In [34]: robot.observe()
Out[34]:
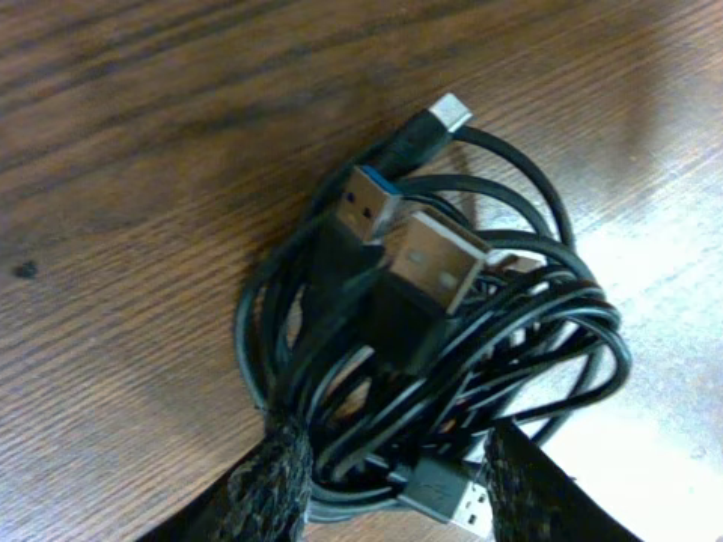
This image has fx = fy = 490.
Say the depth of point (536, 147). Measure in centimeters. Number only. 14.5
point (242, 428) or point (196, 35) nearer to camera point (196, 35)
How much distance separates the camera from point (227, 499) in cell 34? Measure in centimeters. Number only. 6.4
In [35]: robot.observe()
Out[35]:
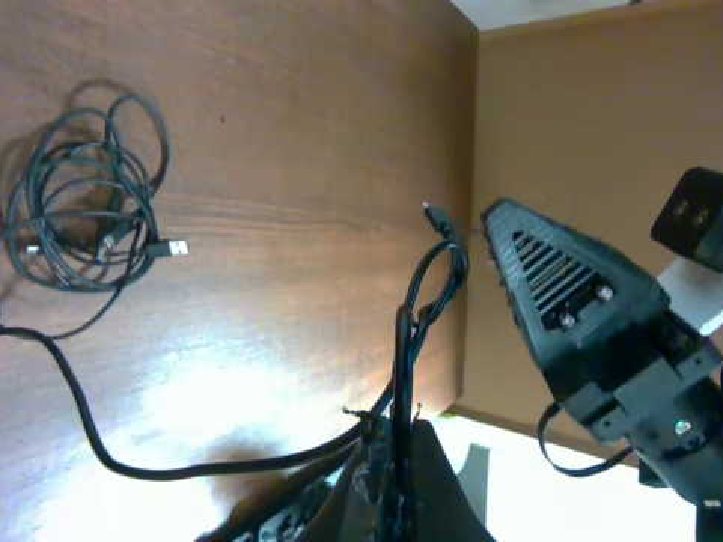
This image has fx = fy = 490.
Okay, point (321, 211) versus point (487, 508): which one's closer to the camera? point (321, 211)
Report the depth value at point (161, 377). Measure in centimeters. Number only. 46.0
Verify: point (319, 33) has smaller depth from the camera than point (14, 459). no
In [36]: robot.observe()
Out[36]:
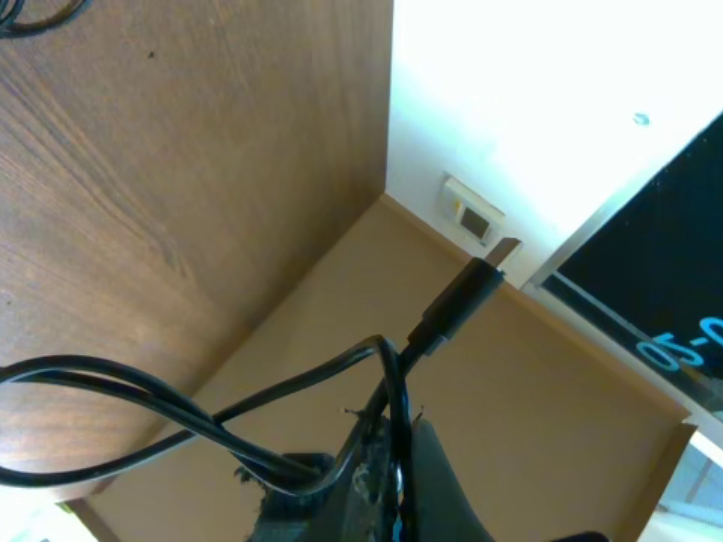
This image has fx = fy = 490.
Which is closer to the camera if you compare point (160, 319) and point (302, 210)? point (160, 319)
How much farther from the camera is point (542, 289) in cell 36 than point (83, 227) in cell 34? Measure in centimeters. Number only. 89.3
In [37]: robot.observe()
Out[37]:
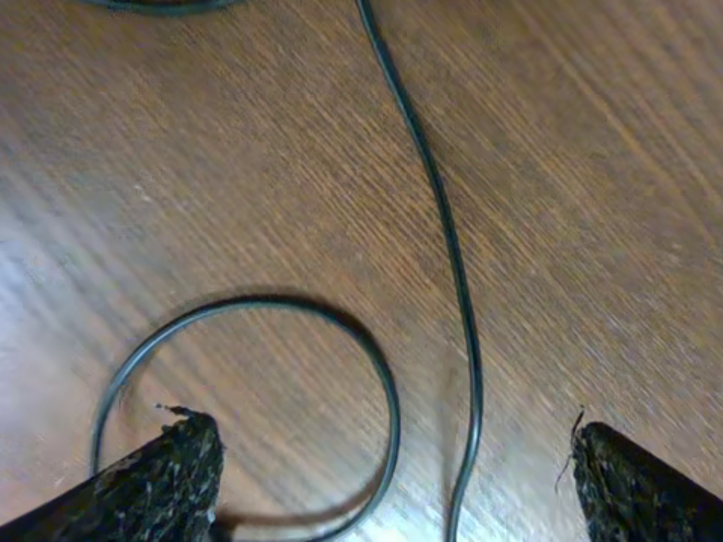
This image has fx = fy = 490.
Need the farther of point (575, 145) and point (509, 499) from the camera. point (509, 499)
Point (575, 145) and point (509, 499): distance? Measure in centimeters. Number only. 12.1
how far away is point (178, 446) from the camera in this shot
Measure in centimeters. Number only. 8.2
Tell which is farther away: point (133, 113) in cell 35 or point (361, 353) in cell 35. point (361, 353) in cell 35
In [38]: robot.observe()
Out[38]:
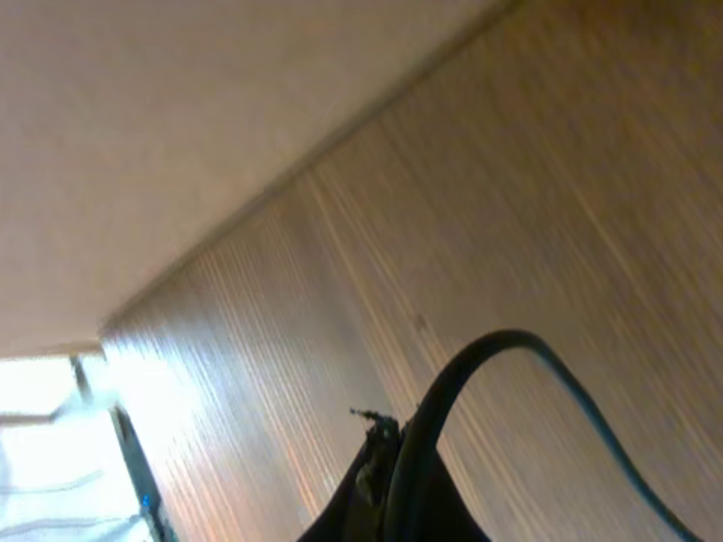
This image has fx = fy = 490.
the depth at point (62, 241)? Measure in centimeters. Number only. 22.9
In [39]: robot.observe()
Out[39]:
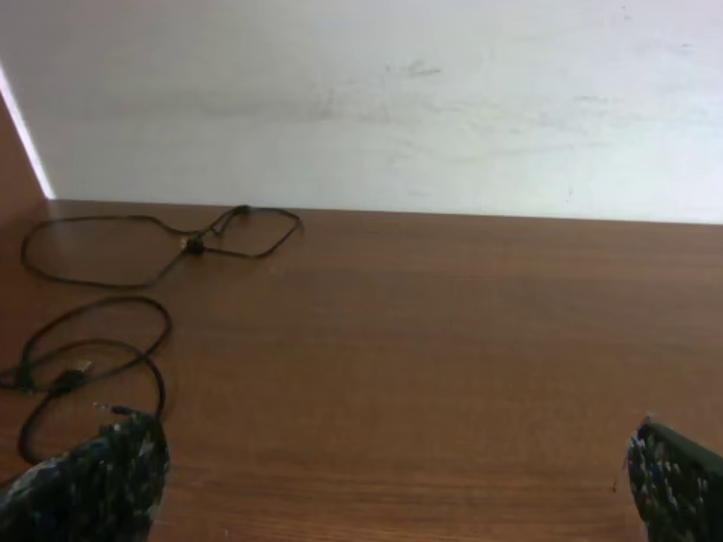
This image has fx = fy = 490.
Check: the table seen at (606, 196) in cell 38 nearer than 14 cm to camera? no
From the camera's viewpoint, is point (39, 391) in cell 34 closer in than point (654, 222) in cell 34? yes
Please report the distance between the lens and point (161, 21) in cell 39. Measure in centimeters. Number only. 57.1
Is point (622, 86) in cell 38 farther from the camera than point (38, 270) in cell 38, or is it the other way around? point (38, 270) in cell 38
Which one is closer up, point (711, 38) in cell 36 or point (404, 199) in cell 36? point (711, 38) in cell 36
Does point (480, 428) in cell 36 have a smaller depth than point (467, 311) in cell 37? no
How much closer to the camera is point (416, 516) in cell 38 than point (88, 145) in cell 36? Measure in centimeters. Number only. 34.6
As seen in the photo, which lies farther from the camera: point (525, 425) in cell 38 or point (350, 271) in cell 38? point (350, 271) in cell 38
